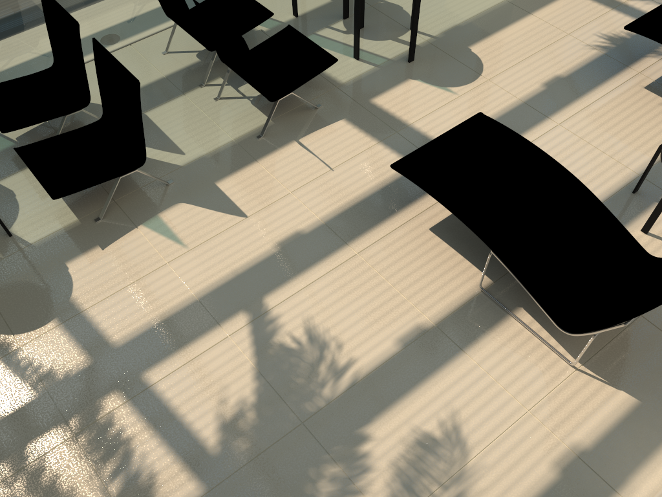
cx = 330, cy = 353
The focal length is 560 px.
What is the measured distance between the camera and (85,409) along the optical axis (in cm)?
354

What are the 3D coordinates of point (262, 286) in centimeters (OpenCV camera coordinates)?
(-49, -48, 402)

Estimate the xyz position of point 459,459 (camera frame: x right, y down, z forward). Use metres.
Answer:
(0.76, 0.62, 3.33)

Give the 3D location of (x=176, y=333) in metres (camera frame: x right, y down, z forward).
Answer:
(-1.05, -0.13, 3.82)

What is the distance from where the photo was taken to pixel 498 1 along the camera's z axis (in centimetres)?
586

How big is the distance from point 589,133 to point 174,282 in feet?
12.0

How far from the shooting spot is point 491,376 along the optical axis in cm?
362

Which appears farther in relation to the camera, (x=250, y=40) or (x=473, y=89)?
(x=250, y=40)

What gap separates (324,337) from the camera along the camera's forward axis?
149 inches

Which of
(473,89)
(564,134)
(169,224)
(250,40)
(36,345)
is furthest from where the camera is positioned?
(250,40)

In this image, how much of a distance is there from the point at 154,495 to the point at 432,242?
2597mm

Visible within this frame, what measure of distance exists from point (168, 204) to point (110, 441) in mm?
1990

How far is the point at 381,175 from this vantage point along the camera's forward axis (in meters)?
4.57

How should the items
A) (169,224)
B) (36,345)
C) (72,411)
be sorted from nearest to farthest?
(72,411), (36,345), (169,224)

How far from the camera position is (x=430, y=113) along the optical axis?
4956 mm

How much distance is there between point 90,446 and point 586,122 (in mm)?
4689

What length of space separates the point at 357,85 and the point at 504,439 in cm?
357

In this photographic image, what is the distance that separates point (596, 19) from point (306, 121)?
324 centimetres

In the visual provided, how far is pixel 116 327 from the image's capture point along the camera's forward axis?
3859mm

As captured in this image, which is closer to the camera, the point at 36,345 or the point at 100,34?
the point at 36,345

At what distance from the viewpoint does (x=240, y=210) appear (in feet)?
14.4

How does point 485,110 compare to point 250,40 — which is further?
point 250,40

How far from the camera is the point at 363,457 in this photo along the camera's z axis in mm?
3350
